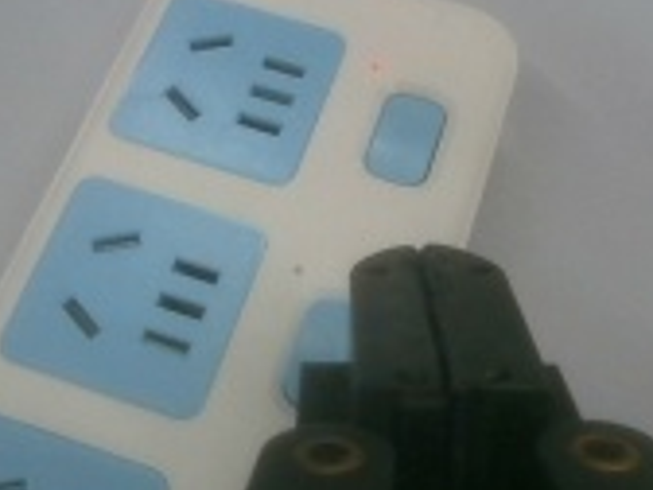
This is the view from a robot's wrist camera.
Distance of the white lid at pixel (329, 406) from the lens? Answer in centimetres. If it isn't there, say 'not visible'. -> not visible
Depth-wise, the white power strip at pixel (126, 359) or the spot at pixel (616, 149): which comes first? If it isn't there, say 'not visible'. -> the white power strip at pixel (126, 359)
